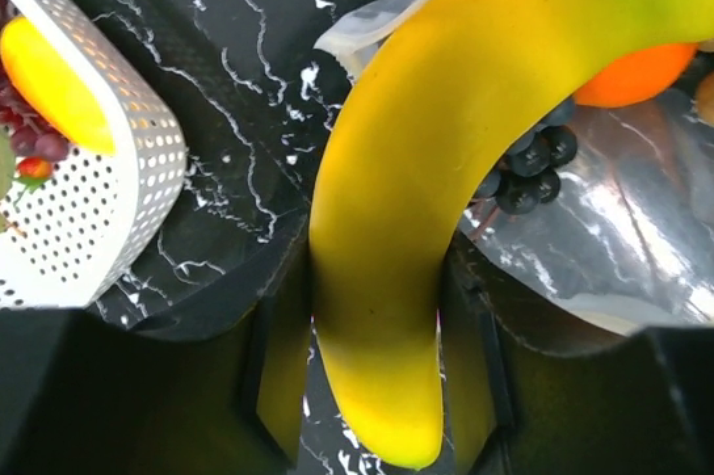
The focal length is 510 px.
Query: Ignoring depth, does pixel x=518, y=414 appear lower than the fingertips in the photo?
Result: yes
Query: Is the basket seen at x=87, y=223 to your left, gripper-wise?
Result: yes
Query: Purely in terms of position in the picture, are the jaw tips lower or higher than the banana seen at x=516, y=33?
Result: lower
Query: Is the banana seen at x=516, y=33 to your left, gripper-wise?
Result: no
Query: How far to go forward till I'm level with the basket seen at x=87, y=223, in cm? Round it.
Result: 13 cm
